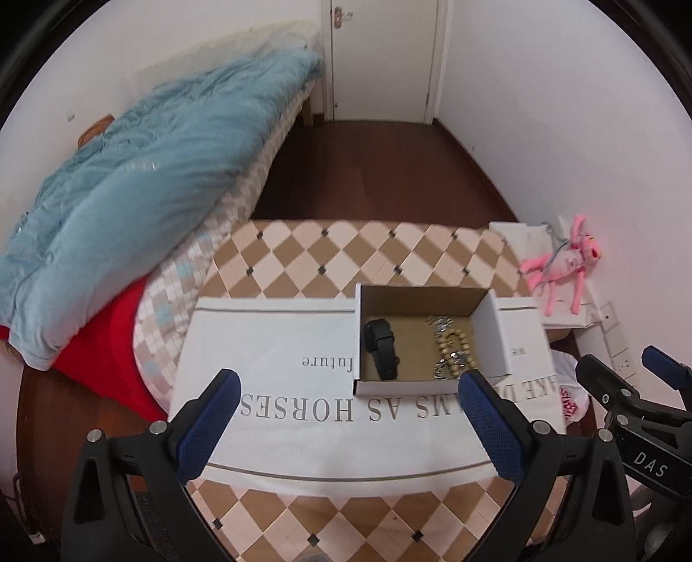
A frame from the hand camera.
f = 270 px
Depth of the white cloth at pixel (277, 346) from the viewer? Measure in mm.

348 mm

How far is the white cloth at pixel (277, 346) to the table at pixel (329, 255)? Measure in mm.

175 mm

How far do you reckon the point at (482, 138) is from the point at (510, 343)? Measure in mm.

1498 mm

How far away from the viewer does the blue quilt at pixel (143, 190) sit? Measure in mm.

321 mm

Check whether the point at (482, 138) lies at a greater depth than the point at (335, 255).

Yes

